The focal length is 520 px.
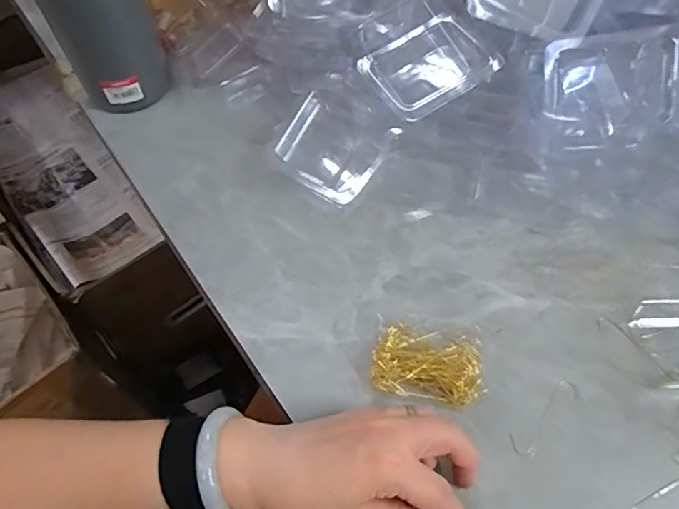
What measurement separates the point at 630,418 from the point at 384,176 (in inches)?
10.19

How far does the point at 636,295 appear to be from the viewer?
0.40 metres

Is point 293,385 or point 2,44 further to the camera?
point 2,44

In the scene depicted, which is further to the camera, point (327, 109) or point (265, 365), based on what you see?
point (327, 109)

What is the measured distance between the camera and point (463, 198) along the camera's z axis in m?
0.45

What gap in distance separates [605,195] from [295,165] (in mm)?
264

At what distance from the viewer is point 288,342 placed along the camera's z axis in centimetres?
38.3

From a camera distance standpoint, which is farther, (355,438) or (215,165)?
(215,165)

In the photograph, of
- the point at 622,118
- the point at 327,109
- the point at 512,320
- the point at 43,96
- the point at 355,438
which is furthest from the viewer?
the point at 43,96

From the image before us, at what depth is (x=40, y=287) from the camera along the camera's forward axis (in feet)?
2.79

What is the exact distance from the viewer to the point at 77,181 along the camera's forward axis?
3.051ft

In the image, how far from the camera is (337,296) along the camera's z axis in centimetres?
40.1

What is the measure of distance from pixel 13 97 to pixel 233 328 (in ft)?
3.09

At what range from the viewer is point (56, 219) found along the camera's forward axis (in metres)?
0.88

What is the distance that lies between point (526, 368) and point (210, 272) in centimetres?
24.9

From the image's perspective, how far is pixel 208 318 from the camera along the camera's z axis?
1.06 m

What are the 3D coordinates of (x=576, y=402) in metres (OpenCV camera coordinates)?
(0.161, 0.101, 0.357)

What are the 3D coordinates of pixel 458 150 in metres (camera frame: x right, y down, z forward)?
(0.105, -0.092, 0.466)

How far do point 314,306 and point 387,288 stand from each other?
2.29 inches

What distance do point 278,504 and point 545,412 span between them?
0.19 meters

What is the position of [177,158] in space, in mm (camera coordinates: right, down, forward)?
(-149, -88, 478)

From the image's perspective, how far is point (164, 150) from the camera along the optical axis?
486 mm

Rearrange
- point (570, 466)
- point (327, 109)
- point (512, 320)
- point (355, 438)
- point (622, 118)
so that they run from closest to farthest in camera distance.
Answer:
point (355, 438) < point (570, 466) < point (512, 320) < point (622, 118) < point (327, 109)
